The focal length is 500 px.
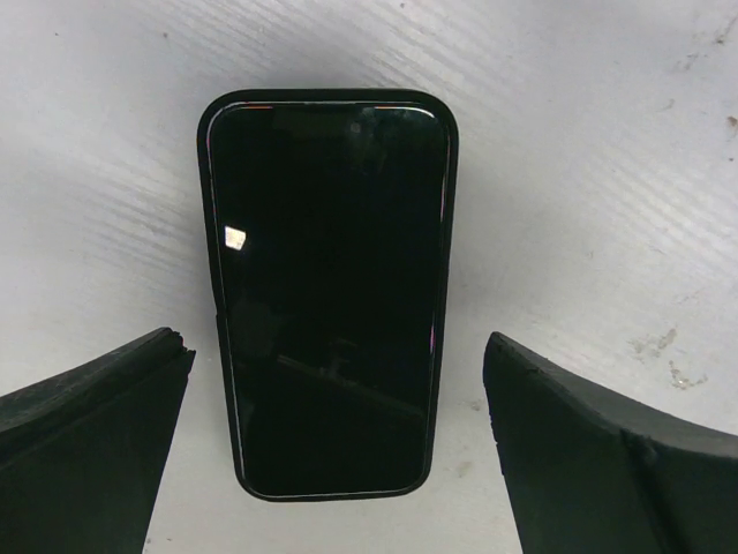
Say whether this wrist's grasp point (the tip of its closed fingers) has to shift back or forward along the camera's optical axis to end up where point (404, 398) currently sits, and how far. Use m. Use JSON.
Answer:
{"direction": "forward", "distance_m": 0.032}

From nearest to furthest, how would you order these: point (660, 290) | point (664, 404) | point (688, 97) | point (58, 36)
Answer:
1. point (58, 36)
2. point (688, 97)
3. point (660, 290)
4. point (664, 404)

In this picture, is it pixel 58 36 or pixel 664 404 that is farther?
pixel 664 404

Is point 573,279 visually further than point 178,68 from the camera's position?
Yes

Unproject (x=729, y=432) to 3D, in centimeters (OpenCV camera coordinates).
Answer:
(15.2, 6.6, 21.5)

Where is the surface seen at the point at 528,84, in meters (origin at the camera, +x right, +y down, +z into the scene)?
(0.048, -0.058, 0.154)

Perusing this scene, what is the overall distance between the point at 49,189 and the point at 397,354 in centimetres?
12.6

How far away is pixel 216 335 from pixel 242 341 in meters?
0.02

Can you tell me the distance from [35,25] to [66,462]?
12.3 centimetres

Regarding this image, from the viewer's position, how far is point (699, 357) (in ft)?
0.65

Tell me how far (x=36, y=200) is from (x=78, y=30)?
0.05m

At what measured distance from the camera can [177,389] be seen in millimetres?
140

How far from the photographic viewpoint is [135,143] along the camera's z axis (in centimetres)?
15.1

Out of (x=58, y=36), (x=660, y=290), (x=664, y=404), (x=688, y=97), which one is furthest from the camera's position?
(x=664, y=404)

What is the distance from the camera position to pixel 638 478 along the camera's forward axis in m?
0.07

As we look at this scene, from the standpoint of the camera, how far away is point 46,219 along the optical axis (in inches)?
6.19

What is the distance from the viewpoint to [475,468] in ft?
0.69

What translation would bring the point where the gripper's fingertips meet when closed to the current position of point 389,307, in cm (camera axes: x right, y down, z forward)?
(1.8, -0.9, 1.8)

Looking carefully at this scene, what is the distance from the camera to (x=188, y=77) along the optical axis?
0.14 meters

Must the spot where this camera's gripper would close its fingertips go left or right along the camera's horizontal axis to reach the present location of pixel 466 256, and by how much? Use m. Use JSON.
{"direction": "right", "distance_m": 0.045}

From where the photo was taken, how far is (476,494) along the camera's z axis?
21.7cm

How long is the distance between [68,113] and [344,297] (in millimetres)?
101

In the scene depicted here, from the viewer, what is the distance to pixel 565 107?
0.517 feet

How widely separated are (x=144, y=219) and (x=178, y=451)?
96 mm

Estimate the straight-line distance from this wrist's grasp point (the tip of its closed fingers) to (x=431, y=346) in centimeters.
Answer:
4.2

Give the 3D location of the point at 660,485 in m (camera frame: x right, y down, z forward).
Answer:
(0.037, 0.026, 0.064)
